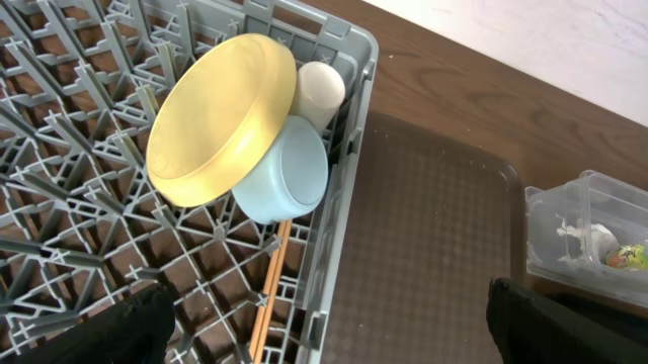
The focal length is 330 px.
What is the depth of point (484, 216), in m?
0.490
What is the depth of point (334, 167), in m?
0.377
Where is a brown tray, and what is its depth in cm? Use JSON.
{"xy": [435, 238], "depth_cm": 45.6}
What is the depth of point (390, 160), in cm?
46.8
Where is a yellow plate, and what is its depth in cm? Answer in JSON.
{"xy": [224, 111], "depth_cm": 27.4}
